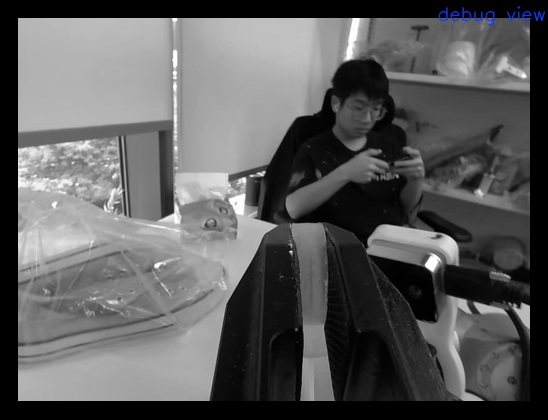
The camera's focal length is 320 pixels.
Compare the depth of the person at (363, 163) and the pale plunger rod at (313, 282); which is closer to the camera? the pale plunger rod
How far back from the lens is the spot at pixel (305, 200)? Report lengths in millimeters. about 1018 mm
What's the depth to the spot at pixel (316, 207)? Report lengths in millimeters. about 1036 mm
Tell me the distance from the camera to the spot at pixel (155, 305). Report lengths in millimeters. about 388 mm
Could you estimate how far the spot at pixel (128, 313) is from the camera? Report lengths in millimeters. about 371 mm
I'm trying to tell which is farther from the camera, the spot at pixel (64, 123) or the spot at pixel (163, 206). the spot at pixel (163, 206)
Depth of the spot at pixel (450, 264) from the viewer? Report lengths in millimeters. about 164 mm
